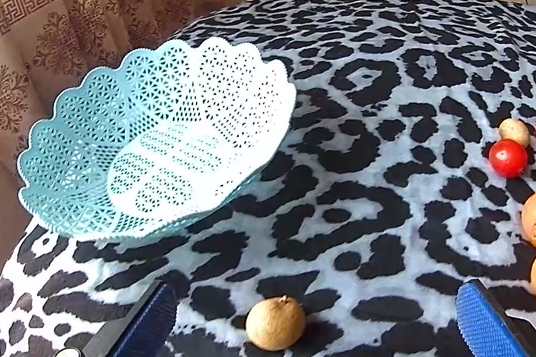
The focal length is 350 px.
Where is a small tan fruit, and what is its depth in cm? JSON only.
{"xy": [275, 322], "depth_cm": 15.3}
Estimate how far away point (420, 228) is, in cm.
21.0
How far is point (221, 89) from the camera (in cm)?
29.4
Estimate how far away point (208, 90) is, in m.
0.298
